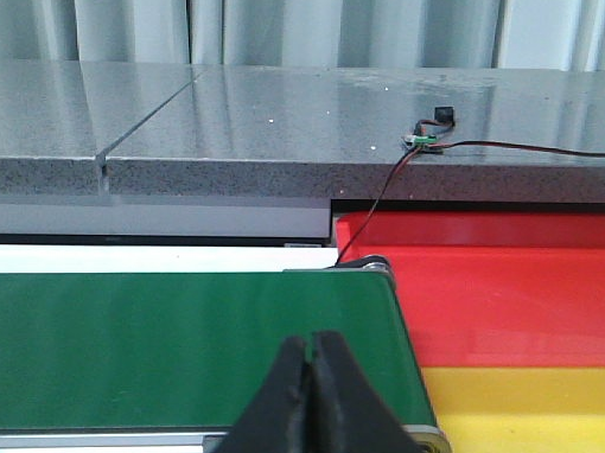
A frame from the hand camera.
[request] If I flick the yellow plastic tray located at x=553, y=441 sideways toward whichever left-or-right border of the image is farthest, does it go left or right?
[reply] left
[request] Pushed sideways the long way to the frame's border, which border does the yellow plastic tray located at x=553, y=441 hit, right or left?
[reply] left
